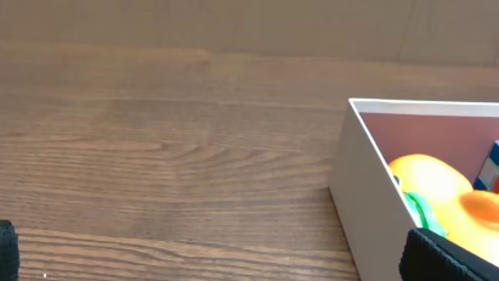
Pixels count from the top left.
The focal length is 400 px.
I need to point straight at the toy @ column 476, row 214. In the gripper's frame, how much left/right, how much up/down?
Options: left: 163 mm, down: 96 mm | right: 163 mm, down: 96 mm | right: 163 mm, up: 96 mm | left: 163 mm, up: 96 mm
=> right: 163 mm, down: 96 mm
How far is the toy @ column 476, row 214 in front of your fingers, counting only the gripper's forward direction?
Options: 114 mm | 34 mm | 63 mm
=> 114 mm
